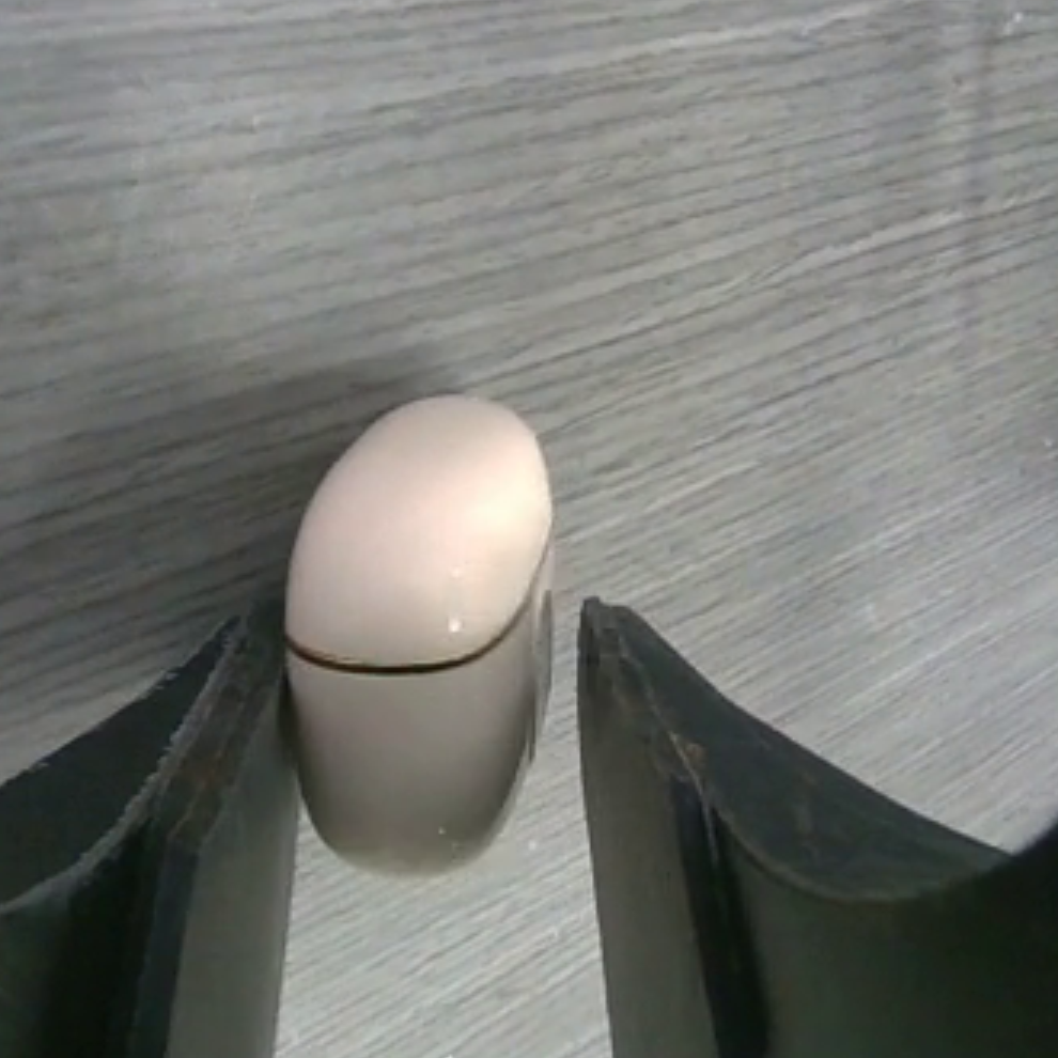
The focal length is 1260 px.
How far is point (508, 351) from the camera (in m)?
0.17
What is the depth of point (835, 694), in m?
0.23
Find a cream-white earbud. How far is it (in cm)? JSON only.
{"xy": [418, 581], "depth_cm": 12.4}
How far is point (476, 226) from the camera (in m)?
0.16
